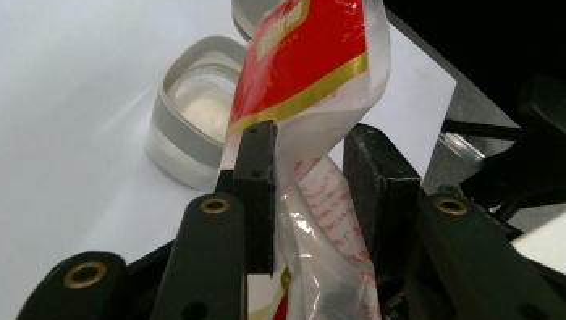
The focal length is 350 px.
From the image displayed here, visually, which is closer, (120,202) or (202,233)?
(202,233)

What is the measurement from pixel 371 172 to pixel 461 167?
1581mm

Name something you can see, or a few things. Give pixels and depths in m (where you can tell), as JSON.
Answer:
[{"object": "container", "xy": [194, 112], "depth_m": 0.322}, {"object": "bag", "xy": [312, 75]}]

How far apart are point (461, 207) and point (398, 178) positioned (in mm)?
14

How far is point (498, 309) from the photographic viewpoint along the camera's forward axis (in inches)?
2.05

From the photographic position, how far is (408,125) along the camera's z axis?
430 millimetres

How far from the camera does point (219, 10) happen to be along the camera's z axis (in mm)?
369

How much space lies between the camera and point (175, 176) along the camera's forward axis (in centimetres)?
28.9

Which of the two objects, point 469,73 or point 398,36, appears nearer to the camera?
point 398,36

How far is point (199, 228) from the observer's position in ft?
0.22

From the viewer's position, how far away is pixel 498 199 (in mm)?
558

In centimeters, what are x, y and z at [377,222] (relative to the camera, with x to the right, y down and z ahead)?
(2.2, 1.4, 8.3)

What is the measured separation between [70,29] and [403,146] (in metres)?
0.36

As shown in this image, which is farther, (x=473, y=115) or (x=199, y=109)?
(x=473, y=115)

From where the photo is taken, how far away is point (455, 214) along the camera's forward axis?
7.4cm

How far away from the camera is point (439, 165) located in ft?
4.74

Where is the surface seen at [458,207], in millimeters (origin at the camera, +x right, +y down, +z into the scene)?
(38, 10, 77)

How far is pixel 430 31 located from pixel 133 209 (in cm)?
128.6
